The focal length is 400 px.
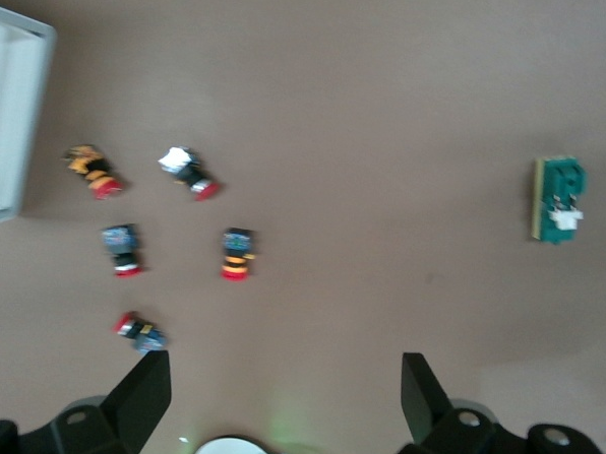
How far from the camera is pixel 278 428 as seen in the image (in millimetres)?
707

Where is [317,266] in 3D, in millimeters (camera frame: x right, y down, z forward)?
(23, 62, 622)

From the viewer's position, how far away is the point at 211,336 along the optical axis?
0.662 meters

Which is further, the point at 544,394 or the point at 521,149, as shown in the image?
the point at 544,394

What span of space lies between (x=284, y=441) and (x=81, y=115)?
2.092 feet

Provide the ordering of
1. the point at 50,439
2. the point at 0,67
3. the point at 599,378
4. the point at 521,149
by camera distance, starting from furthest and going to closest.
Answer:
the point at 599,378, the point at 521,149, the point at 0,67, the point at 50,439

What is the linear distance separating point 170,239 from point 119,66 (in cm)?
25.7

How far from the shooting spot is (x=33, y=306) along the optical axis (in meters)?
0.655

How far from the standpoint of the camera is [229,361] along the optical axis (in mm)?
673

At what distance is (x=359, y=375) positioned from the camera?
0.673 metres

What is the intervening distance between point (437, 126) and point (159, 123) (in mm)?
401

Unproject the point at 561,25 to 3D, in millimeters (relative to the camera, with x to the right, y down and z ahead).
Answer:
(350, -272, 521)

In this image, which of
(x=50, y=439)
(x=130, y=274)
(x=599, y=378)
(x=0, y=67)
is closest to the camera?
(x=50, y=439)

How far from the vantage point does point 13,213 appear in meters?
0.605

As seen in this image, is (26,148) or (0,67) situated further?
(26,148)

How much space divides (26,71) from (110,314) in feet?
1.247

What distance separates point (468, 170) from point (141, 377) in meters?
0.551

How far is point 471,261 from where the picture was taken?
61.3cm

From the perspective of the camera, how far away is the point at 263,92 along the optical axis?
1.818ft

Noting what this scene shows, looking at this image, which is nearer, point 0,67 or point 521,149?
point 0,67

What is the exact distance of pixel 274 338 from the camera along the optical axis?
2.160 ft

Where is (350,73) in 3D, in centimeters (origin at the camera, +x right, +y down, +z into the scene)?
(6.6, -21.3, 54.4)

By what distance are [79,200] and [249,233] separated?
264mm
